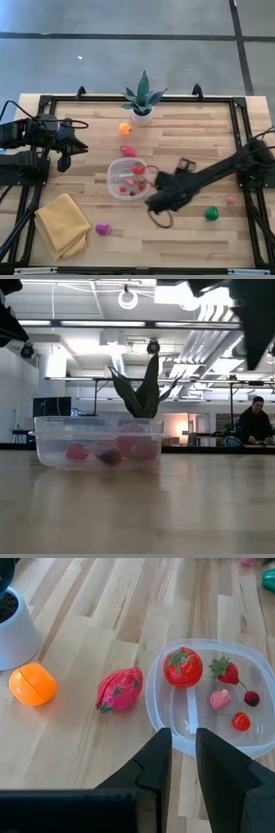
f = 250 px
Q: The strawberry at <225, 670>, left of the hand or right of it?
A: right
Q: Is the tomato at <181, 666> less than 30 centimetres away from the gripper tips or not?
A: yes
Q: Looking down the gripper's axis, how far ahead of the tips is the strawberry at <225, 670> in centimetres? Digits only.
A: 24.6
